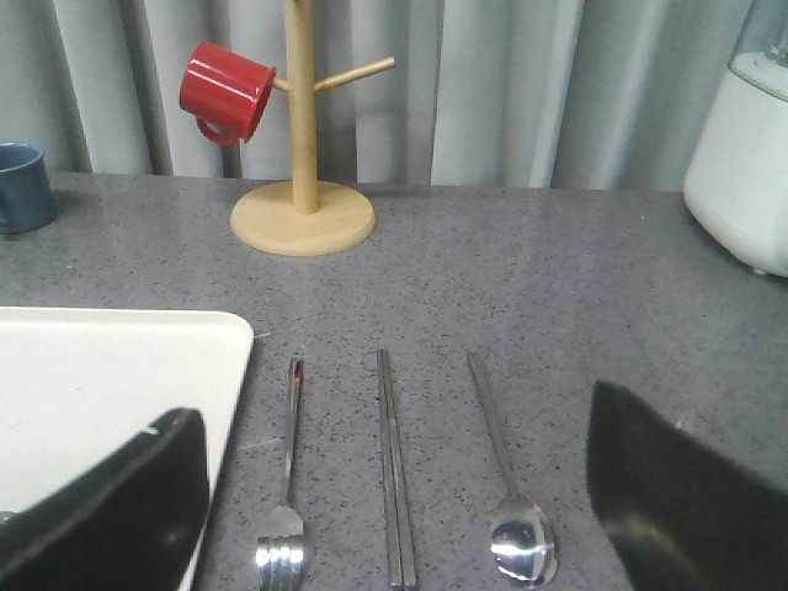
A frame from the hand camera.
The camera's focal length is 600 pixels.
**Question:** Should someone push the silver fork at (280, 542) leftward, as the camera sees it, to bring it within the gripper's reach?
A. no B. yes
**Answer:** A.

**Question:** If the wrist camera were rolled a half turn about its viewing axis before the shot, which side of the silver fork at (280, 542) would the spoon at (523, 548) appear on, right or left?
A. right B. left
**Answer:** B.

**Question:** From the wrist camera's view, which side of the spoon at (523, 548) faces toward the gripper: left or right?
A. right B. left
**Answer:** B.

